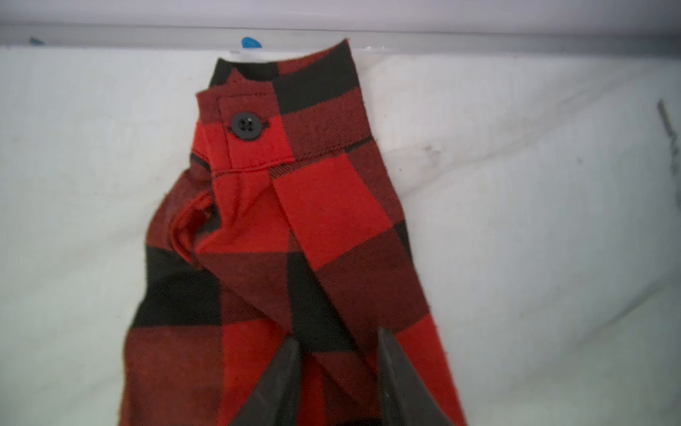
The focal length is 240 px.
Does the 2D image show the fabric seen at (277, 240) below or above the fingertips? Above.
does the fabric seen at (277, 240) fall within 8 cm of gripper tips Yes.
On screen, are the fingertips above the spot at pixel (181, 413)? Yes.
